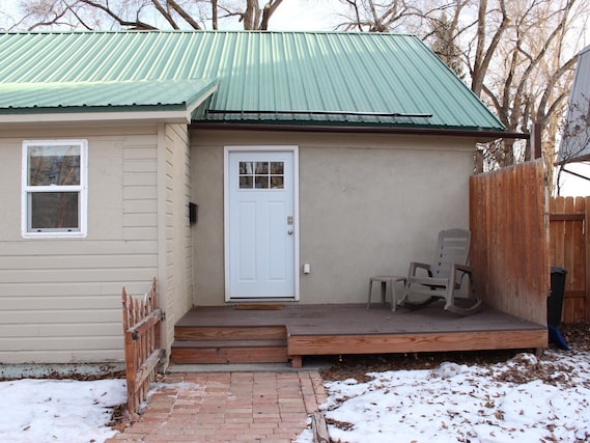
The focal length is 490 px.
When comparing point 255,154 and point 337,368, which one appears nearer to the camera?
point 337,368

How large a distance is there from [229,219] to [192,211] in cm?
51

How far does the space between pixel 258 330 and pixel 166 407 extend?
148 centimetres

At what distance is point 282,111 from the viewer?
6603 millimetres

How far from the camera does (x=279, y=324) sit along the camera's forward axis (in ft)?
17.7

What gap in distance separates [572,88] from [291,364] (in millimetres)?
10883

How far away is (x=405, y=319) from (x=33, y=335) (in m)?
3.95

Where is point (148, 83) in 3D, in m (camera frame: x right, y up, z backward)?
(-1.62, 1.53, -5.51)

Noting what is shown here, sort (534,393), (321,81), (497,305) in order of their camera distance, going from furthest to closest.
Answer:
1. (321,81)
2. (497,305)
3. (534,393)

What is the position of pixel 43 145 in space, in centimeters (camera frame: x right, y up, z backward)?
(-252, 76, -496)

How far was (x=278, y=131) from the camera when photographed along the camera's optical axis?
251 inches

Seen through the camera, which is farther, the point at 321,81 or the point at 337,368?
the point at 321,81

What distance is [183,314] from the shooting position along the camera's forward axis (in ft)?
19.2

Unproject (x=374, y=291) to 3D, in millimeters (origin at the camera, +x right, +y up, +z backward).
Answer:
(1086, -944, -6715)

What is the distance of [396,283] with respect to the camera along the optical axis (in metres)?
6.76

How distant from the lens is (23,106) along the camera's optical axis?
180 inches

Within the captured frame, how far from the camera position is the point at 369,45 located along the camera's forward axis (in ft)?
30.3

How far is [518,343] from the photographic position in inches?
200

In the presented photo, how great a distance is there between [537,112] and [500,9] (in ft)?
13.7

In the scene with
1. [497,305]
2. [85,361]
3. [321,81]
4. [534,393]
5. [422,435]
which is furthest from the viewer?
[321,81]

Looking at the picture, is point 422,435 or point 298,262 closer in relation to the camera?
point 422,435

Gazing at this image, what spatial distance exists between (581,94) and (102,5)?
647 inches

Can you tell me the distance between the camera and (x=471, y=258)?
678cm
